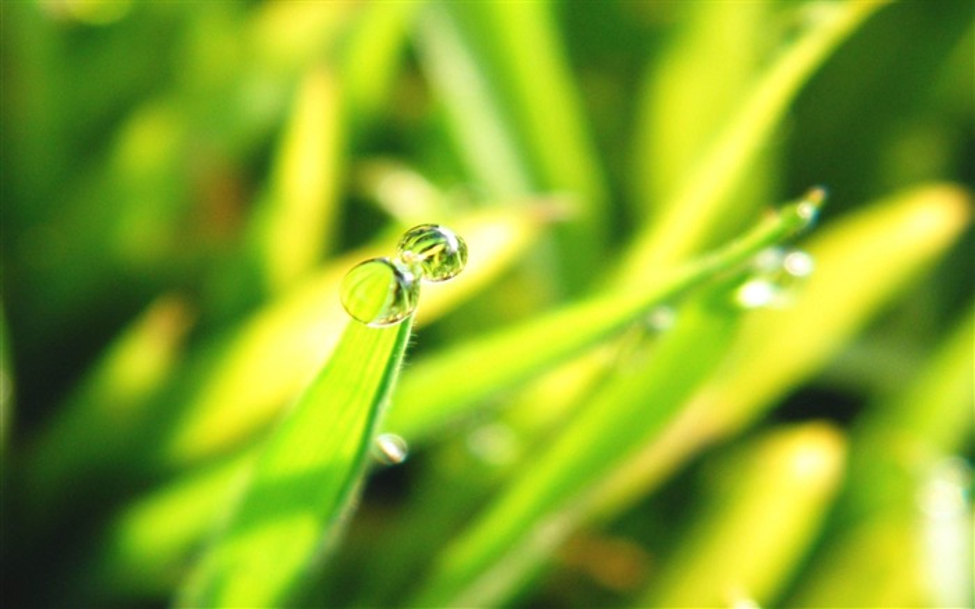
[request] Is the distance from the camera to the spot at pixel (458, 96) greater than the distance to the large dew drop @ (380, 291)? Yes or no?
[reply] yes
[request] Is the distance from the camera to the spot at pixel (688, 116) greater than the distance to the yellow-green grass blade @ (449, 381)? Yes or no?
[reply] yes
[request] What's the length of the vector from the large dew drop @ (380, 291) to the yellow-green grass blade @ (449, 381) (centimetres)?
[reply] My estimate is 1.4 centimetres.
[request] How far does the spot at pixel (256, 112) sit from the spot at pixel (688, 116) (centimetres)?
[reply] 2.0 centimetres or so.
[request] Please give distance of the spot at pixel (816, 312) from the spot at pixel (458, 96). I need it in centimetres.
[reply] ~1.8 centimetres
